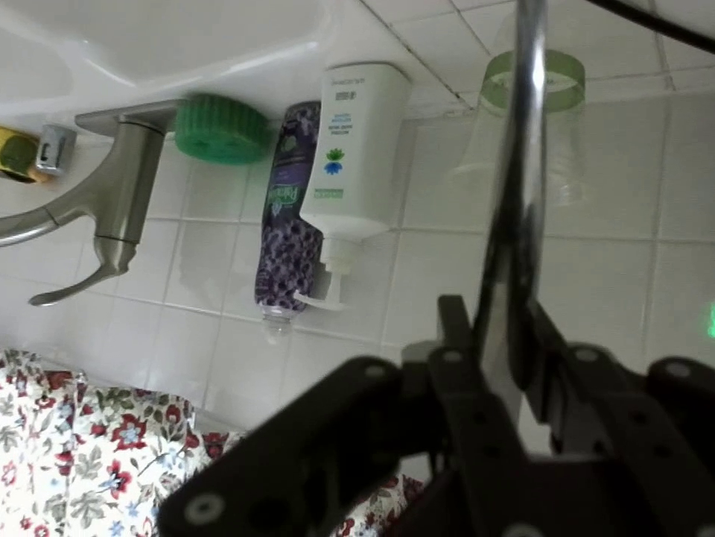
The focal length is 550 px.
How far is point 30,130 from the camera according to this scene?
0.853m

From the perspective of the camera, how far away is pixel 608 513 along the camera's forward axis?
0.265 feet

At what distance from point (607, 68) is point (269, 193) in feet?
1.088

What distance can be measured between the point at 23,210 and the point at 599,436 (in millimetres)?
1072

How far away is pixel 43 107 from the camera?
744mm

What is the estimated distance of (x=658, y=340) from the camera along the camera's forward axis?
38.1 cm

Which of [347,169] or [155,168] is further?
[155,168]

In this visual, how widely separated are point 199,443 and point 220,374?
15.0 cm

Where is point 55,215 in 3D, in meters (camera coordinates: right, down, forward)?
(-0.344, -0.061, 0.647)

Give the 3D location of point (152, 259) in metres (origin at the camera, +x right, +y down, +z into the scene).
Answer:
(-0.268, -0.011, 0.732)

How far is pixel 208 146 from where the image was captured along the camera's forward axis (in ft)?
1.959

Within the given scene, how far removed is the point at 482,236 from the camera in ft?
1.547

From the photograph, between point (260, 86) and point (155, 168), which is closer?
point (260, 86)

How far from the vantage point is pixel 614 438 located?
89 mm

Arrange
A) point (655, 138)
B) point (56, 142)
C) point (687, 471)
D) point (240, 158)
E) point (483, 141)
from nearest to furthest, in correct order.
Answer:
point (687, 471), point (483, 141), point (655, 138), point (240, 158), point (56, 142)

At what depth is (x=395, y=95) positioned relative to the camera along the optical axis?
454mm

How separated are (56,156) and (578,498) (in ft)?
2.923
